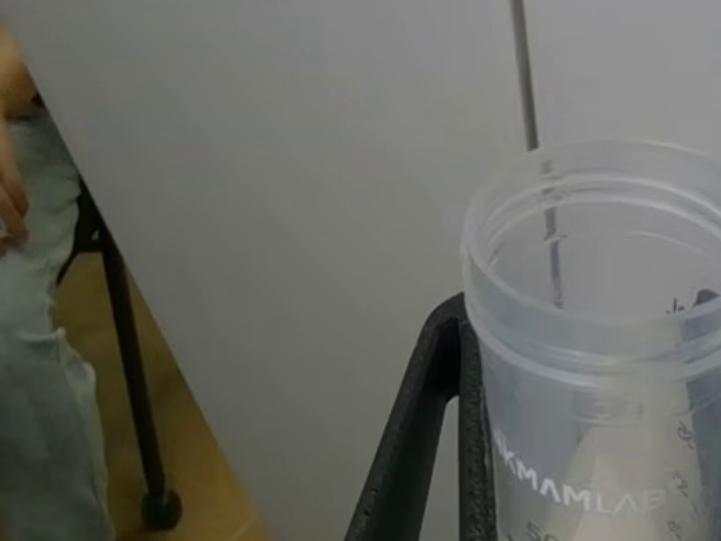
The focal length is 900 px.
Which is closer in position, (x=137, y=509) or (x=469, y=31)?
(x=469, y=31)

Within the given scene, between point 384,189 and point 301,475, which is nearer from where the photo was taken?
point 384,189

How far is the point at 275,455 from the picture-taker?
879 mm

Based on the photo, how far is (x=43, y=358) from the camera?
1.11m

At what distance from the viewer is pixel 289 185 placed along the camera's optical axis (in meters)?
0.56

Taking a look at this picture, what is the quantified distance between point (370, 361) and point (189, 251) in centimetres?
17.5

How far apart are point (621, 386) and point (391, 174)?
1.298ft

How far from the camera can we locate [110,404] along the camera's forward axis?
184.3cm

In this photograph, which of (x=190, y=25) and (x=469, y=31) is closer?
(x=469, y=31)

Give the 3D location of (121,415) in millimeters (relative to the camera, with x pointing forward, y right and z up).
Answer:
(1808, -448, -282)

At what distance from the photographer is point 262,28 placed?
484 mm

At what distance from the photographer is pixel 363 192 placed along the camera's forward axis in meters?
0.51

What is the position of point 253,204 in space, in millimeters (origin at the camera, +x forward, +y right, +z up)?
(601, -65, 41)

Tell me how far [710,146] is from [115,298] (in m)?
1.41

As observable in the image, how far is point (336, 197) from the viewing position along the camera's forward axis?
1.750 ft

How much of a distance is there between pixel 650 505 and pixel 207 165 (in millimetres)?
535

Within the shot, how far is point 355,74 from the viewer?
457 millimetres
